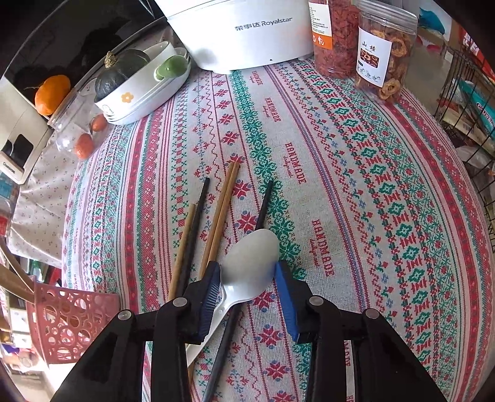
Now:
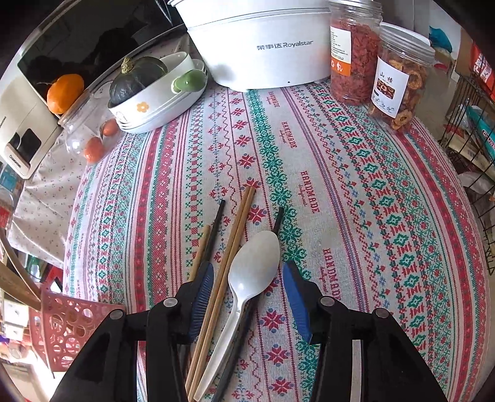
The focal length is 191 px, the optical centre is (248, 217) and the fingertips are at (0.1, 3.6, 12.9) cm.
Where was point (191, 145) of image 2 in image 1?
[176, 129]
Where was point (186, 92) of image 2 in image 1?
[169, 79]
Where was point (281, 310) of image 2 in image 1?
[271, 287]
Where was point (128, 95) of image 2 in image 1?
[112, 88]
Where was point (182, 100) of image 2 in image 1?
[166, 87]
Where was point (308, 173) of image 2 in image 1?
[293, 145]
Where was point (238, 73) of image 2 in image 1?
[220, 55]
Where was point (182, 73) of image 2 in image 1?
[163, 61]
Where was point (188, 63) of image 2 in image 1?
[170, 50]
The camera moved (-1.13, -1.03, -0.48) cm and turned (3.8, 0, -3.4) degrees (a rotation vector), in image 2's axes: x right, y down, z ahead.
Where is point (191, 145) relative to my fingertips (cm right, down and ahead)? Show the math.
Same point in image 1: (176, 129)
Lens distortion: too large to triangulate
Depth ≈ 20.7 cm
Right of the camera ≈ -6.8 cm
Down from the camera ≈ -8.5 cm
From the fingertips = (right, down, depth) − fingertips = (-6.8, -8.5, 20.7) − (0.1, 3.6, 12.9) = (-6.9, -12.1, 7.8) cm
If I closed now, would that point be between the fingertips? no
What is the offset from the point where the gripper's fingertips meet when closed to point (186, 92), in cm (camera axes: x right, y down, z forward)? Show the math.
Same point in image 1: (169, 79)
Lens distortion: too large to triangulate
Depth ≈ 20.4 cm
Right of the camera ≈ -8.3 cm
Down from the camera ≈ -16.6 cm
From the fingertips = (right, down, depth) − fingertips = (-8.3, -16.6, 20.4) − (0.1, 3.6, 12.9) = (-8.4, -20.2, 7.5) cm
If I closed now, would that point be between the fingertips? no
